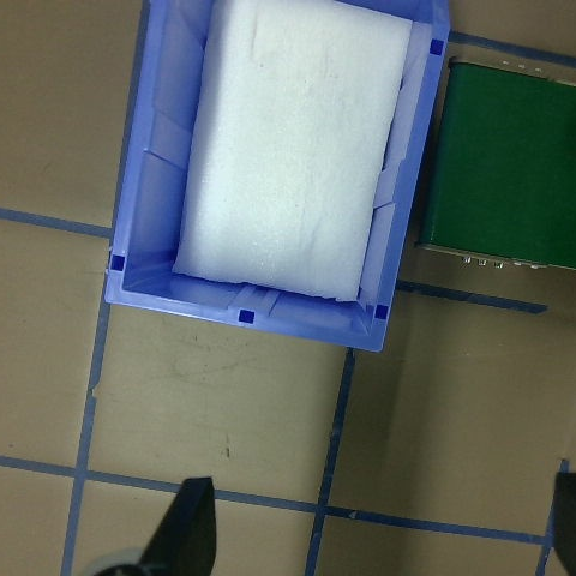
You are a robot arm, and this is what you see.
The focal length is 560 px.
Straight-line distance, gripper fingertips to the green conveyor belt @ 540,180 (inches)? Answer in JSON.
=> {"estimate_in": 14.8}
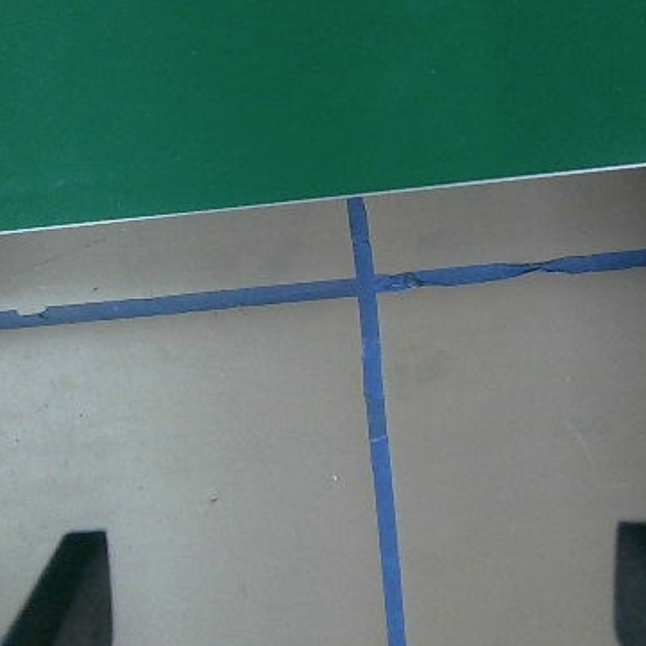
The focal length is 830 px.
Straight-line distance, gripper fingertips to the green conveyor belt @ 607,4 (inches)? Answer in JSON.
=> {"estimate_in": 12.1}
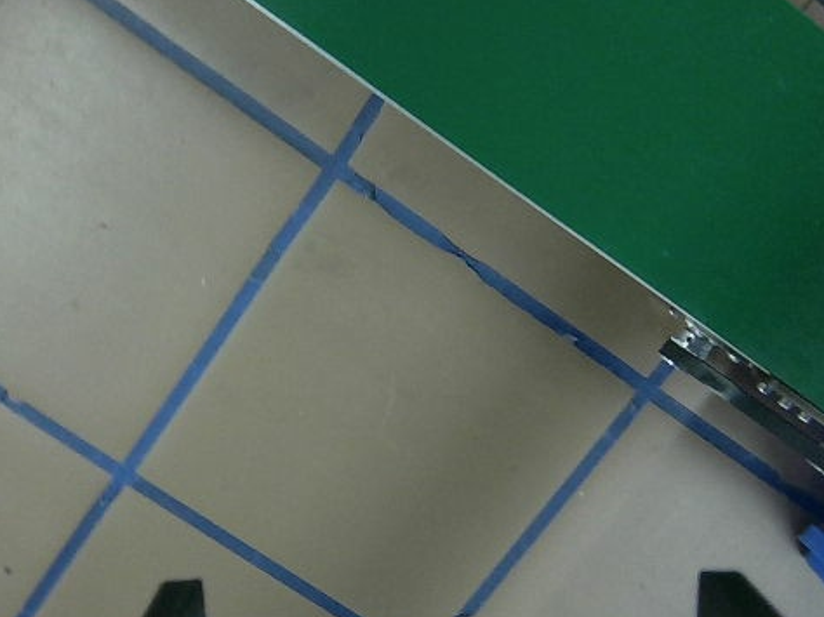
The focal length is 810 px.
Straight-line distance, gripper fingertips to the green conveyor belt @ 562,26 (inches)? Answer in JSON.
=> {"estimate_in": 12.3}
